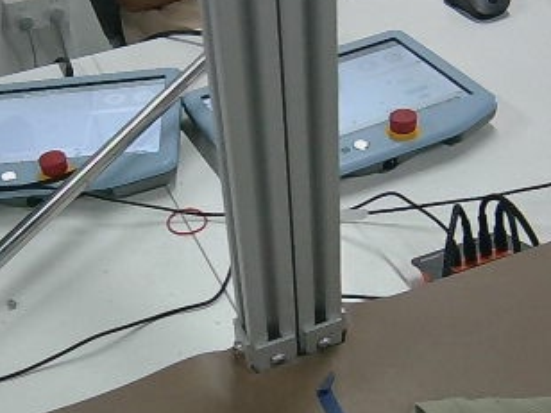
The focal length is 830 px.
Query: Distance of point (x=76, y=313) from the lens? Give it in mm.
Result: Looks like 735 millimetres.
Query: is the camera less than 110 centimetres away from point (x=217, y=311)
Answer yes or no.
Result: yes
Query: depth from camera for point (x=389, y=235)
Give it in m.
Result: 0.791 metres from the camera.
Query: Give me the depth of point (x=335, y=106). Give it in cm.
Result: 43.2 centimetres, roughly.
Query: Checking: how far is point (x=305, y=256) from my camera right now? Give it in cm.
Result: About 48.3 centimetres.
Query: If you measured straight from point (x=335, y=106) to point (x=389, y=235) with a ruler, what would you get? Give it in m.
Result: I'd say 0.376 metres.
